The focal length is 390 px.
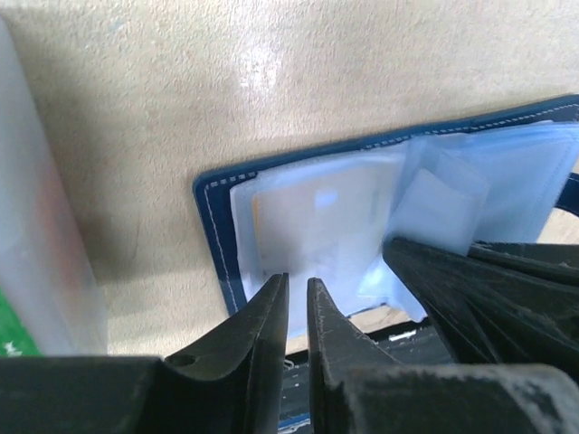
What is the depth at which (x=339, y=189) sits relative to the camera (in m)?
0.143

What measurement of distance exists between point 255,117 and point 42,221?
0.203 feet

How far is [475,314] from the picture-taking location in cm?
13.2

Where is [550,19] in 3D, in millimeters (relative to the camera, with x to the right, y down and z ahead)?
(90, -68, 127)

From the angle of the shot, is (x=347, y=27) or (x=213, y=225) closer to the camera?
(x=347, y=27)

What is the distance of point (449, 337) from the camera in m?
0.148

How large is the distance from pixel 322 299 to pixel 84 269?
0.074 metres

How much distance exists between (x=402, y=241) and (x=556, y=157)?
7.8 cm

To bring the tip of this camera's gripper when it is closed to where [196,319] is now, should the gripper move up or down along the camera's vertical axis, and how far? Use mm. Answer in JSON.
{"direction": "down", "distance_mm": 18}

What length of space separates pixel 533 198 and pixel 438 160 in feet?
0.202

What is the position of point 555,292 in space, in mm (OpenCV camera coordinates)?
(79, 23, 109)

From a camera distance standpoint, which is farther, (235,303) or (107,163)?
(235,303)

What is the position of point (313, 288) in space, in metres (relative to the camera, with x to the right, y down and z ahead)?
(0.008, 0.023, 0.126)

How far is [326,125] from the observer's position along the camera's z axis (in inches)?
5.04

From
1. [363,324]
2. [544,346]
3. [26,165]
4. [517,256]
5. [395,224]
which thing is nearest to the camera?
[26,165]

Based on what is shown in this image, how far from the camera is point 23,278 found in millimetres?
82

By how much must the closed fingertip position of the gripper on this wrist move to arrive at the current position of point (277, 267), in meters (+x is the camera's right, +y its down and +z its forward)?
(-0.008, -0.005, 0.011)

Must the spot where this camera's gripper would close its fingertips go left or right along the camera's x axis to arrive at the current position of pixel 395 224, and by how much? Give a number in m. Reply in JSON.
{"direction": "right", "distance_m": 0.041}

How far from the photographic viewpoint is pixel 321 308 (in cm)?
10.6

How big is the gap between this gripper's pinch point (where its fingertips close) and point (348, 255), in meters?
0.031

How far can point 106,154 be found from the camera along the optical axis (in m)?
0.114

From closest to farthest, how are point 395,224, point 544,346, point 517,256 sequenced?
point 544,346 → point 517,256 → point 395,224

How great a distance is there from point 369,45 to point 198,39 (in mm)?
50

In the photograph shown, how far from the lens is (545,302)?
10.9 centimetres

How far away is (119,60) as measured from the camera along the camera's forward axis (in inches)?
3.94

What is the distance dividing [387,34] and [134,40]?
0.070 metres
